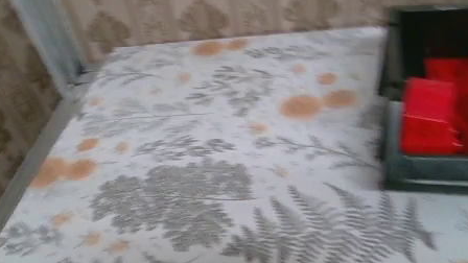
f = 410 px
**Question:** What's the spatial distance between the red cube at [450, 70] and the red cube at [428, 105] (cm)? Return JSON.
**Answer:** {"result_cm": 10.0}

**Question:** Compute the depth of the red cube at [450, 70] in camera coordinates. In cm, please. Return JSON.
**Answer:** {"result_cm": 37.5}

